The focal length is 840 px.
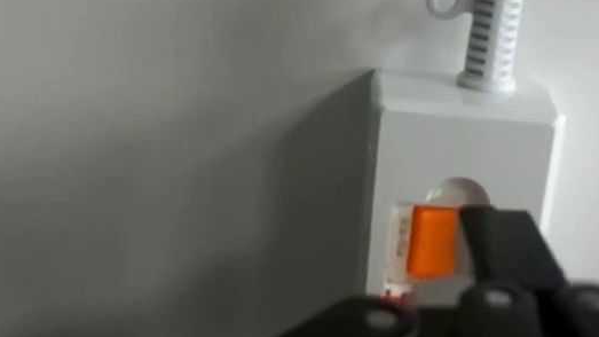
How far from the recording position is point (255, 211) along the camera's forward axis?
26.6cm

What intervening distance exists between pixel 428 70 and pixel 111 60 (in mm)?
94

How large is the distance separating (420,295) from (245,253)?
0.067m

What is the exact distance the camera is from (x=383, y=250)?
0.222m

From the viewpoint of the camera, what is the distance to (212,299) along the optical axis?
278 millimetres

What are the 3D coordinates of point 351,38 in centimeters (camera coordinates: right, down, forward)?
(1.5, -3.8, 24.3)

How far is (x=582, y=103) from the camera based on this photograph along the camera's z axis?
9.47 inches

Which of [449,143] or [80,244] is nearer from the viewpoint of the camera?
[449,143]

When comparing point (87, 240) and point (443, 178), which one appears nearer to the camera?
point (443, 178)

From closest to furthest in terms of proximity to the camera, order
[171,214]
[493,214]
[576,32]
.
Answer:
[493,214] → [576,32] → [171,214]

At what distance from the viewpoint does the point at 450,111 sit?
0.206 metres

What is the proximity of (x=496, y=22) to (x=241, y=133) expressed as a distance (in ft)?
0.281

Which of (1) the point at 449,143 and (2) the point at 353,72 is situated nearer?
(1) the point at 449,143

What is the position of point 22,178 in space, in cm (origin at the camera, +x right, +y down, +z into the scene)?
(-8.7, 0.3, 27.1)

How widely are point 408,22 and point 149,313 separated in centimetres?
12.9

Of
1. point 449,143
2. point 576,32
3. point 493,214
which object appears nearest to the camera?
point 493,214

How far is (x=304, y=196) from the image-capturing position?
0.262 metres

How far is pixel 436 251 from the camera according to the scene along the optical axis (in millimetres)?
221

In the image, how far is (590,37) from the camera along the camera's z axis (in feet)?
0.767

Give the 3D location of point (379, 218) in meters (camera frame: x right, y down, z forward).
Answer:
(0.021, 0.013, 0.218)

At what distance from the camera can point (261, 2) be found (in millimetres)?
243

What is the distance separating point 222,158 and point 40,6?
69mm

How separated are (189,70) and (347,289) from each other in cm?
8.6
